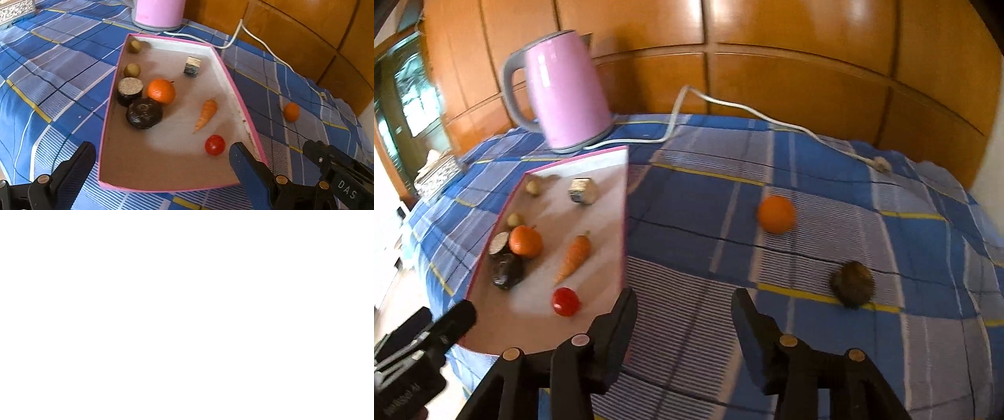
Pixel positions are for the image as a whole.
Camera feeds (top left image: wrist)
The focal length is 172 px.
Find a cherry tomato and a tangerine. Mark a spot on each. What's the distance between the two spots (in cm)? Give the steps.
Cherry tomato: pixel (215, 144), depth ≈ 18.6 cm
Tangerine: pixel (161, 91), depth ≈ 22.1 cm
Offset across the image ≈ 8.9 cm
Depth offset = 22.1 − 18.6 = 3.5 cm
Straight-line distance = √(offset across the image² + depth offset²) = √(8.9² + 3.5²) = 9.6 cm
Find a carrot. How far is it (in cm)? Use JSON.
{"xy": [207, 111], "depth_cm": 22.9}
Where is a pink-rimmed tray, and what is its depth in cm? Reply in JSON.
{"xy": [241, 106], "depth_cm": 23.5}
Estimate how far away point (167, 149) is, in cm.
19.5
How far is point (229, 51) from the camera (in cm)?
43.6
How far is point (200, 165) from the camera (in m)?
0.19
